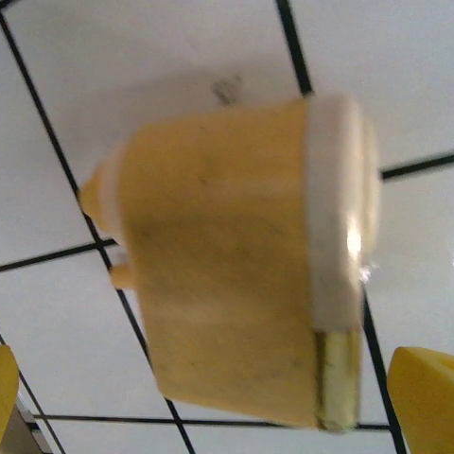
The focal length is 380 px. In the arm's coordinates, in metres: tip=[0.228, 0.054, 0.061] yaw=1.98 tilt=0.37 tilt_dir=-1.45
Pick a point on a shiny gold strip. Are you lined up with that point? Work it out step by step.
Shiny gold strip: at (337, 381)
Where the gripper would land: (209, 350)
Error right in the picture ≈ 0.032 m
Error up in the picture ≈ -0.002 m
Picture right, in the arm's axes = (cos(yaw), sin(yaw)) = (cos(1.98), sin(1.98)) = (-0.398, 0.917)
Picture up, in the arm's axes = (-sin(yaw), cos(yaw)) = (-0.917, -0.398)
Move = error right × picture right + error up × picture up = 0.032 × (-0.398, 0.917) + (-0.002) × (-0.917, -0.398) = (-0.011, 0.030) m
New position = tip + move = (0.228, 0.054) + (-0.011, 0.030) = (0.217, 0.084) m
Length of the move = √((-0.011)² + 0.030²) = 0.032 m
Lined up (within 0.02 m)? 0.032 ≥ 0.02, so no
